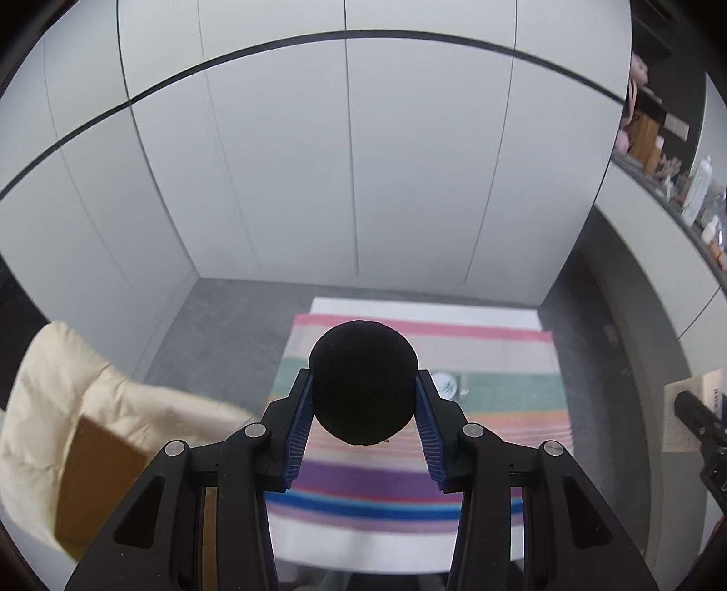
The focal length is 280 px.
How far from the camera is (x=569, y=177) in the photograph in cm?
68.9

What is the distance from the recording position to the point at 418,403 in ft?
0.350

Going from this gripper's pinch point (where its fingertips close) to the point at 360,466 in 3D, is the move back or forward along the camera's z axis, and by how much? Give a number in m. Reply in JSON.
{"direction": "forward", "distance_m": 0.277}

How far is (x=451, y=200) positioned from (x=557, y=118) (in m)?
0.490

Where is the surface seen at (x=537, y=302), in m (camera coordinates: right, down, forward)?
(0.859, -0.025, 1.170)

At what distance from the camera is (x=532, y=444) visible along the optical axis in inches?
15.86

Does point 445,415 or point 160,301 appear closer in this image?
point 445,415

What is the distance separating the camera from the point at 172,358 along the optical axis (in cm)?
105.3

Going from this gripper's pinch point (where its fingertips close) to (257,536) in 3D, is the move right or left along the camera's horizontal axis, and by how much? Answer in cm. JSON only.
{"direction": "left", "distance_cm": 2.1}

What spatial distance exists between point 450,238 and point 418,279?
0.251 m

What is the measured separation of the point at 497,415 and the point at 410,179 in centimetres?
74.2

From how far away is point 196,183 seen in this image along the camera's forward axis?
923 millimetres

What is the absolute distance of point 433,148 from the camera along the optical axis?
2.445 ft

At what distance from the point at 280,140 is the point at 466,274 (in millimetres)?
892

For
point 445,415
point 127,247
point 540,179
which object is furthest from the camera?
point 127,247

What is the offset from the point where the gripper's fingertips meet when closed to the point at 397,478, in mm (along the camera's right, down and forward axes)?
(59, 243, 262)

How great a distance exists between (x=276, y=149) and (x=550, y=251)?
1111mm

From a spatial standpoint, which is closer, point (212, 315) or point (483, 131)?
point (483, 131)

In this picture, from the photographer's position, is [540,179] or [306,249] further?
[306,249]

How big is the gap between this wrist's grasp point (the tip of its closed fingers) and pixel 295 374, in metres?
0.420

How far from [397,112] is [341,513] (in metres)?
0.963

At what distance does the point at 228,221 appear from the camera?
106.7 cm

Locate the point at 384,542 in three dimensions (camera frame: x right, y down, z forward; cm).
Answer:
(3.6, 36.7, 32.2)

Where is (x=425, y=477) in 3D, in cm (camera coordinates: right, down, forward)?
(10.7, 28.0, 39.0)

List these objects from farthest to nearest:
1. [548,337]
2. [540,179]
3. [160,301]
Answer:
[160,301] > [540,179] > [548,337]

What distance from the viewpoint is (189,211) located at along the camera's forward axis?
103.6cm

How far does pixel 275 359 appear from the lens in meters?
1.055
